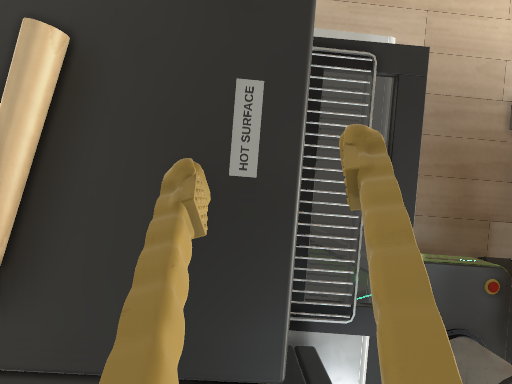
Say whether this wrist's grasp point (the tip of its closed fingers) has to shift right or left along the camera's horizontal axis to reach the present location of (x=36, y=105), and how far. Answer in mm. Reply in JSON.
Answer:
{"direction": "left", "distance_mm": 150}

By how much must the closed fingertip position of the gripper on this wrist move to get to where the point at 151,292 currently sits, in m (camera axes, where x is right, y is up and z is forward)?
(-0.035, -0.038, -0.078)

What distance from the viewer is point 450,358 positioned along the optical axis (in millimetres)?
61

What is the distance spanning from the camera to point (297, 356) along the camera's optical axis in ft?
1.52

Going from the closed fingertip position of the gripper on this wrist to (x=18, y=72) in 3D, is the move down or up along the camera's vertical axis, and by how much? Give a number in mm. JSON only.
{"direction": "up", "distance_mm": 64}

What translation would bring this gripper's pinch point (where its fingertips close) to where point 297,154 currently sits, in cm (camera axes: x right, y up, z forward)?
(2.3, 1.6, 9.4)

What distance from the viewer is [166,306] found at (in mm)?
91

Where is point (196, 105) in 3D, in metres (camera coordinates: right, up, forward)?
(-0.043, 0.062, 0.262)

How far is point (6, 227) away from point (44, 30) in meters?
0.13

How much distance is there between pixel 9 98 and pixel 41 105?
18 millimetres

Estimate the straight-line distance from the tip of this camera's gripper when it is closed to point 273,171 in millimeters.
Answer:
93

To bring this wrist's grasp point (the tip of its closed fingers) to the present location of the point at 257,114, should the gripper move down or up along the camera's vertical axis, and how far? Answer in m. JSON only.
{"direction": "up", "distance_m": 0.045}

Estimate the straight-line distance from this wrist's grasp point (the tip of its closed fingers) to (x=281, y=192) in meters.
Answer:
0.10

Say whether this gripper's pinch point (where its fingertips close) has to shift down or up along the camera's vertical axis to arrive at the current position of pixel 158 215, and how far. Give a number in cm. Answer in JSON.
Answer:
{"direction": "down", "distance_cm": 2.0}

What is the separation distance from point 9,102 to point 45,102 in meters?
0.02

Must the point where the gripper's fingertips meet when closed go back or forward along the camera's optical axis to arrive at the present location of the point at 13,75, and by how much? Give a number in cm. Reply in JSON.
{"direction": "forward", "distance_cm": 5.8}

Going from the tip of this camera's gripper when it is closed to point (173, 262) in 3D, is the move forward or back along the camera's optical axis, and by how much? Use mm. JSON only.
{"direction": "back", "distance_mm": 65}

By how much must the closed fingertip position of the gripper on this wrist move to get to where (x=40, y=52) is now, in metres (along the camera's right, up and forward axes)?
(-0.145, 0.077, 0.059)

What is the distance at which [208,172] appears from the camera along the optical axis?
0.865 feet

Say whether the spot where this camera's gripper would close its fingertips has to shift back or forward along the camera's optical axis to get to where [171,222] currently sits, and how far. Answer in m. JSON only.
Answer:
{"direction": "back", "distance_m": 0.045}
